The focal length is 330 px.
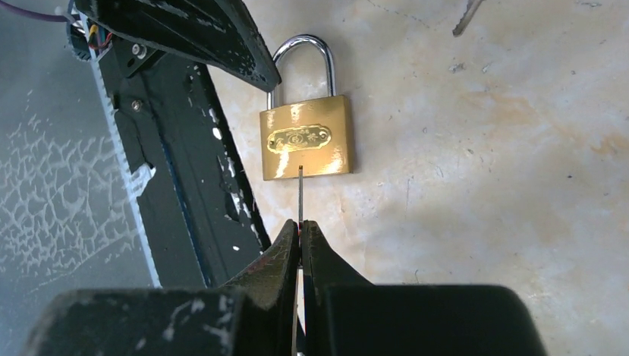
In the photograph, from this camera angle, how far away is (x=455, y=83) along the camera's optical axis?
191 millimetres

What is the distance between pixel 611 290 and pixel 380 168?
0.426 feet

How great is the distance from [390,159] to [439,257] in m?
0.066

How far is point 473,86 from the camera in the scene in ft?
0.611

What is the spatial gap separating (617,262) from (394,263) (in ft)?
0.357

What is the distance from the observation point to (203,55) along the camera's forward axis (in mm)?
152

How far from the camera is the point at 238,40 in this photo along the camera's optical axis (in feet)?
0.458

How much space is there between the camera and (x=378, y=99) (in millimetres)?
211

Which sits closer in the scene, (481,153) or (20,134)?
(481,153)

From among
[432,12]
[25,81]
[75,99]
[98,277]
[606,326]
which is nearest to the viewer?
[606,326]

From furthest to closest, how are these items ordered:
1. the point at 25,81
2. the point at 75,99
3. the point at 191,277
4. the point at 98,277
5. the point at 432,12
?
the point at 25,81 > the point at 75,99 > the point at 98,277 > the point at 191,277 > the point at 432,12

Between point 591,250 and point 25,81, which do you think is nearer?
point 591,250

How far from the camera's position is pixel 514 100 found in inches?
6.98

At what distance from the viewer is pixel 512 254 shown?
0.580 ft

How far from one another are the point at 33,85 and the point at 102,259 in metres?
0.247

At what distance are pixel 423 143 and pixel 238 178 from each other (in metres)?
0.143

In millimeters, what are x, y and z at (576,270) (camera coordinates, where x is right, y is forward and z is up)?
(132, 164, -47)

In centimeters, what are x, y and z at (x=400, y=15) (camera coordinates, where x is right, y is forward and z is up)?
(5.4, 20.5, 10.2)

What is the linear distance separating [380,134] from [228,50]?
10.7 centimetres

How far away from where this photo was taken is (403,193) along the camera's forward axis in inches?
8.02

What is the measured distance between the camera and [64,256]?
0.363 meters

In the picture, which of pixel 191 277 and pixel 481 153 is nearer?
pixel 481 153

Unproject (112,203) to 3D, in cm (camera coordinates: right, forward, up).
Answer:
(-20.2, 32.5, -2.6)
